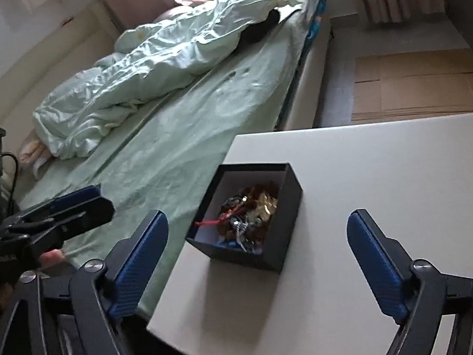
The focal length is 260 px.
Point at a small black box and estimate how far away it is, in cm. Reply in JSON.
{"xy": [232, 177], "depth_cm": 34.3}
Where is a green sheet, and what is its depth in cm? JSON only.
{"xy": [160, 160], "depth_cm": 51.6}
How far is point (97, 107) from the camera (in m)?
0.890
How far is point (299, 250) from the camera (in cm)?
26.7
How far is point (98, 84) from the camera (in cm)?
109.7
